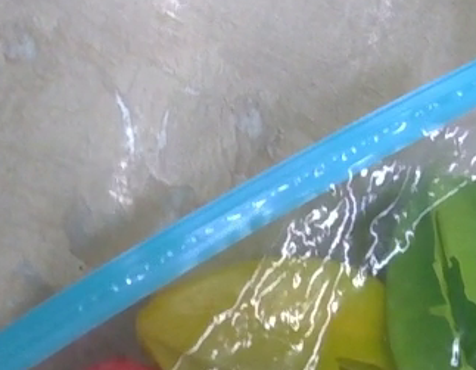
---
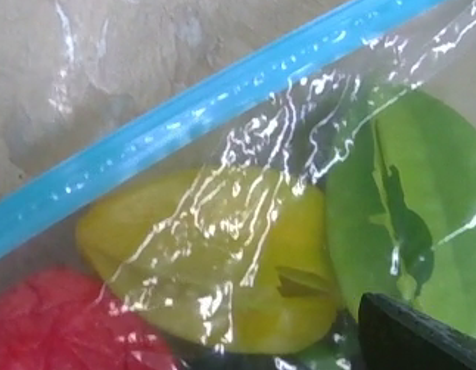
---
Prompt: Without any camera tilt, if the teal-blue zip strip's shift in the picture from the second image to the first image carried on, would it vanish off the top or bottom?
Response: Bottom.

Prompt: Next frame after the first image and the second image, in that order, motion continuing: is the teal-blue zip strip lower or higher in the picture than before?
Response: Higher.

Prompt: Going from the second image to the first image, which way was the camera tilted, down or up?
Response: Up.

